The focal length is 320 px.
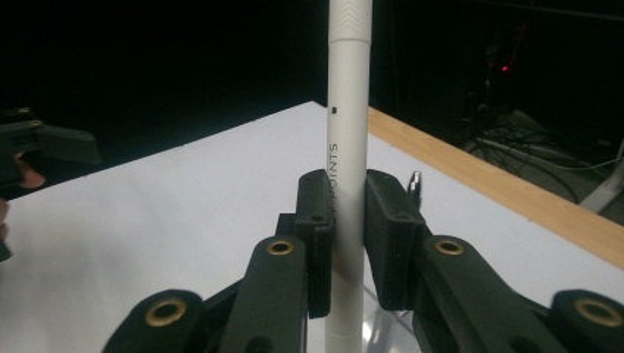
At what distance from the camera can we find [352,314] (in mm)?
94

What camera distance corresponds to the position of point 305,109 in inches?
23.09

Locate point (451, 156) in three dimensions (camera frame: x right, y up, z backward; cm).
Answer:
(21.4, 3.0, -49.1)

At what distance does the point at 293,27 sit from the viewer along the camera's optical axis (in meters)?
0.73

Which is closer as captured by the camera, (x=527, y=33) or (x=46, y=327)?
(x=46, y=327)

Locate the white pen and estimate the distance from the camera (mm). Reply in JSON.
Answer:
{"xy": [346, 147], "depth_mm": 84}

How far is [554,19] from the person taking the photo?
88.3cm

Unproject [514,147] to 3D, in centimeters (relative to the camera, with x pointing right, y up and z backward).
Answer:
(113.5, 15.9, -178.4)

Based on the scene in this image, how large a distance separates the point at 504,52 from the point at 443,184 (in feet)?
5.86

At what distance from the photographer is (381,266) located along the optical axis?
0.08 metres

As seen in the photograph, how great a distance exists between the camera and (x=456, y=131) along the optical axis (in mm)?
1666

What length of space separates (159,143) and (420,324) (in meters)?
0.62

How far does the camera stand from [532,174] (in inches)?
62.60

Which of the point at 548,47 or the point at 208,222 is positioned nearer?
the point at 208,222

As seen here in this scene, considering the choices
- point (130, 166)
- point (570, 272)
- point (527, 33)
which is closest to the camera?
point (570, 272)

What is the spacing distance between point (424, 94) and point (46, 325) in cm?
173.2

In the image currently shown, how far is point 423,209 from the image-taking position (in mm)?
371

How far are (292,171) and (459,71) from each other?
4.634 ft
